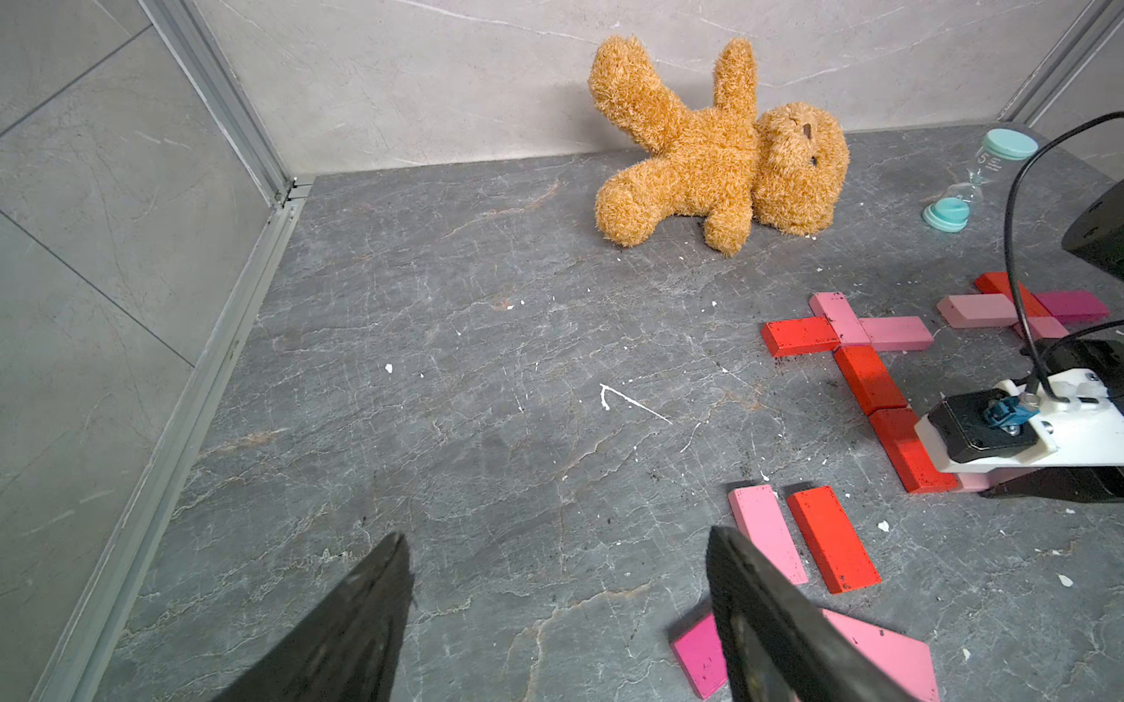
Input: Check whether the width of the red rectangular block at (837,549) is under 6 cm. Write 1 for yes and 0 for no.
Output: 1
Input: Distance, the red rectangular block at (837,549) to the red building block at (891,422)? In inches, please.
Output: About 4.7 in
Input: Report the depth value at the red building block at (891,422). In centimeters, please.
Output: About 31.7 cm
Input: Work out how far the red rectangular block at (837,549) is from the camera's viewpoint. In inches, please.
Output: About 10.4 in
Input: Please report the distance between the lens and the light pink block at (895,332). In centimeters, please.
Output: About 36.9 cm
